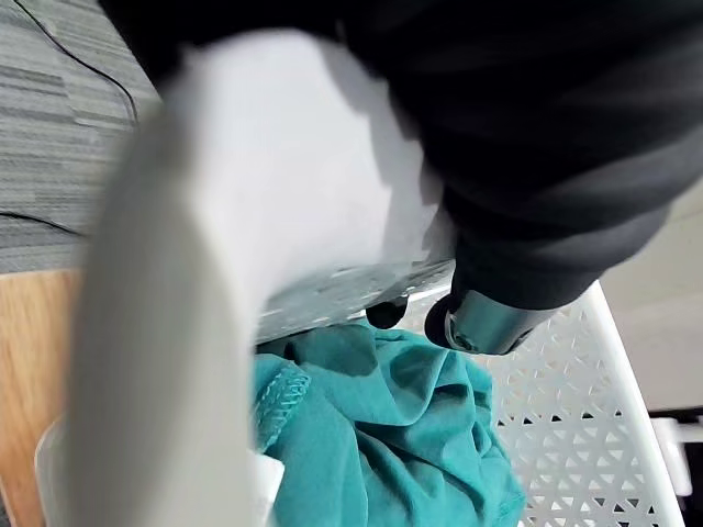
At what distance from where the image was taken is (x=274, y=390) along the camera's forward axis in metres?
0.10

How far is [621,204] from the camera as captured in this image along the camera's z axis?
0.176 ft

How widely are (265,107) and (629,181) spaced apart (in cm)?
5.7

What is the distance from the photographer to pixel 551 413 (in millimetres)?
213

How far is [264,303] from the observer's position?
0.06 m

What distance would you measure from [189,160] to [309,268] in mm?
25

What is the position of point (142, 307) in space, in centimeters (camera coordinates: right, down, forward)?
(-2.9, 0.5, 4.4)

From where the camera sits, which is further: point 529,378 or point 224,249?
point 529,378

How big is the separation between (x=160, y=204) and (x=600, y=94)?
6.0cm

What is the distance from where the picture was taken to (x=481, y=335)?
0.08 metres

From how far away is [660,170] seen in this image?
5.2 cm

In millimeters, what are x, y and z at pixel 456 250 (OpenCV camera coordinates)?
(21, -5, 73)

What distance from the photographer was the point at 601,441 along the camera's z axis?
20.0 centimetres

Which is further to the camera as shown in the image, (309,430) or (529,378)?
(529,378)

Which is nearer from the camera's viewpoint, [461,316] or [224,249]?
[224,249]

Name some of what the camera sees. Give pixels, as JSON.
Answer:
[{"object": "teal cloth", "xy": [374, 438]}]

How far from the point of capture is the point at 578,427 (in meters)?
0.21
